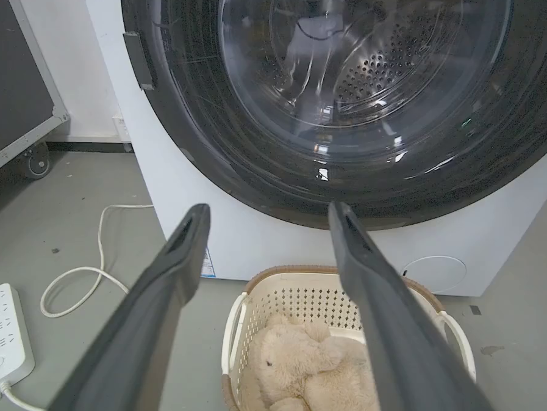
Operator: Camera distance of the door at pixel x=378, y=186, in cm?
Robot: 39
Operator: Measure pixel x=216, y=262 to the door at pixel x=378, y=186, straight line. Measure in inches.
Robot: 14
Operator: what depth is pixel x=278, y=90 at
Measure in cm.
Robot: 40
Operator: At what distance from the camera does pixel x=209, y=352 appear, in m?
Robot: 0.55
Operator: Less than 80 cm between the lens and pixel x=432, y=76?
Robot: yes
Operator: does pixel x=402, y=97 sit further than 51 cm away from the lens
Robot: no
